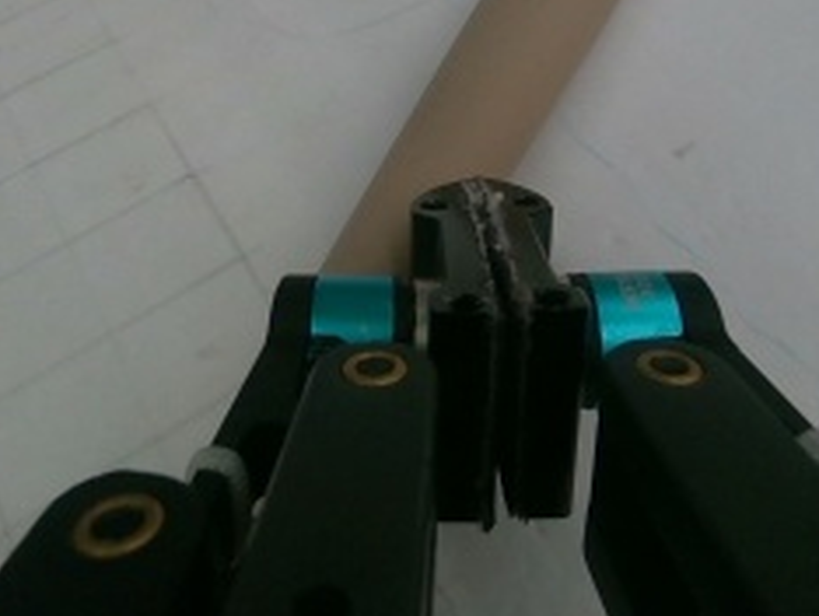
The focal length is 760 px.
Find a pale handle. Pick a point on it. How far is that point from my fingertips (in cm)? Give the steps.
Where the fingertips would meet: at (455, 263), depth ≈ 11.2 cm
Pale handle: at (540, 12), depth ≈ 11.8 cm
Ahead = object depth − fingertip depth = 11.8 − 11.2 = 0.6 cm
Right of the fingertips ≈ 1.4 cm
Down from the fingertips ≈ -3.9 cm
Total distance = √(ahead² + right² + down²) = √(0.6² + 1.4² + (-3.9)²) = 4.2 cm
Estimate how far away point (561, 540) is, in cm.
9.9
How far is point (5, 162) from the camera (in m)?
0.140
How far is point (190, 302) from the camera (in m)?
0.122
